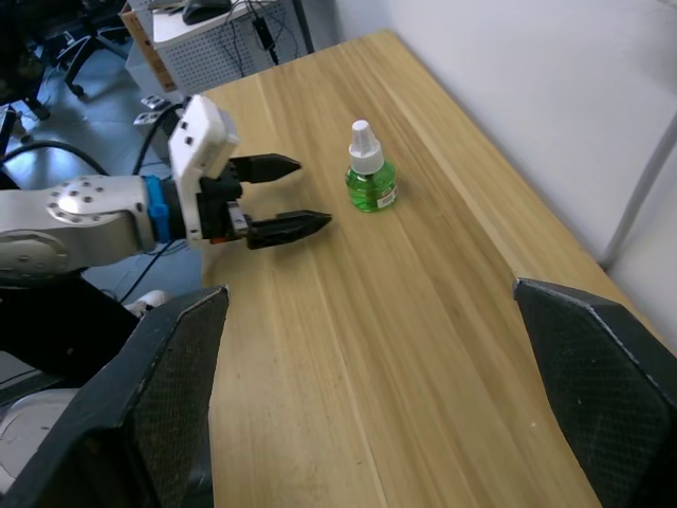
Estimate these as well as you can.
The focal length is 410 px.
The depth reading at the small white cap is 35.8 cm.
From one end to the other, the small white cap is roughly 4.8 cm.
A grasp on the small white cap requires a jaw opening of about 2.8 cm.
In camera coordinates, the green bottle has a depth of 37.6 cm.
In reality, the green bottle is 3.6 cm wide.
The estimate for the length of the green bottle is 8.4 cm.
